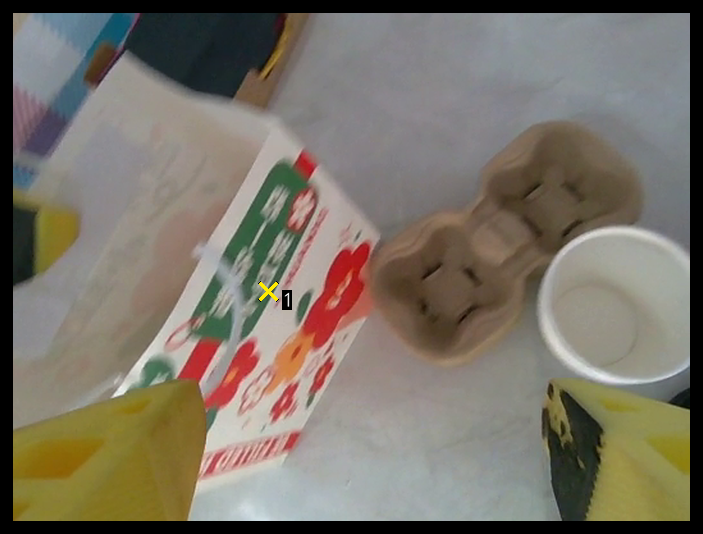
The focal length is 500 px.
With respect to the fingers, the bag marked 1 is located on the left.
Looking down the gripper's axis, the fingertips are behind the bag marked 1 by 6.7 in.
